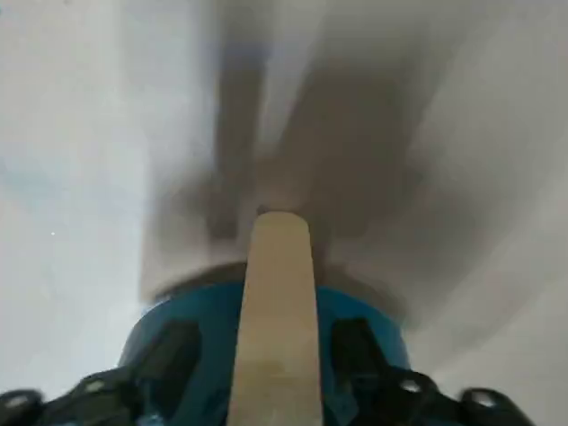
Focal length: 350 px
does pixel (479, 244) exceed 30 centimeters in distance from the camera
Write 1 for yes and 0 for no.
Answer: 0
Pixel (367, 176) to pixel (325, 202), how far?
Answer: 2.7 centimeters
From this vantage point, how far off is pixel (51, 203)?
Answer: 19.9 centimeters
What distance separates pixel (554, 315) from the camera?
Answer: 27.0 centimeters
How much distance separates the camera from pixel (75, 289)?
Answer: 25.0 centimeters
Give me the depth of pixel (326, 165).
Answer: 18.1 centimeters
